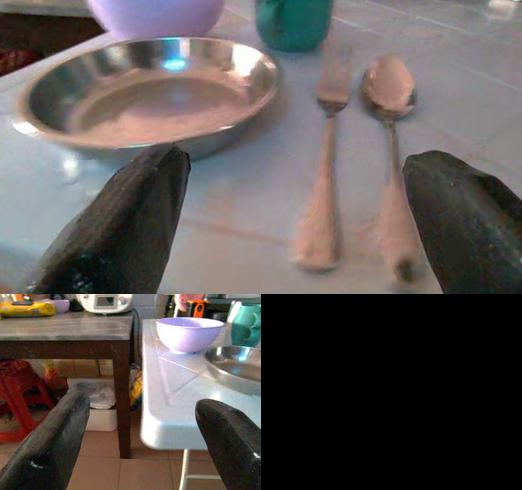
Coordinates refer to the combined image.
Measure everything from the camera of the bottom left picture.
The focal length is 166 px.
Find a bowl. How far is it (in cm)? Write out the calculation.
Location: (190, 332)
Endpoints: (158, 335), (217, 335)
Size in the image = 217 - 158 = 59 px
Actual size: about 12.2 cm
Distance from the camera = focal length * actual size / size in the image = 166 * 12.2 / 59 = 34.3 cm
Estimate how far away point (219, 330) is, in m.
0.317
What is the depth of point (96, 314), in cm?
86.5
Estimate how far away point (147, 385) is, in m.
0.256
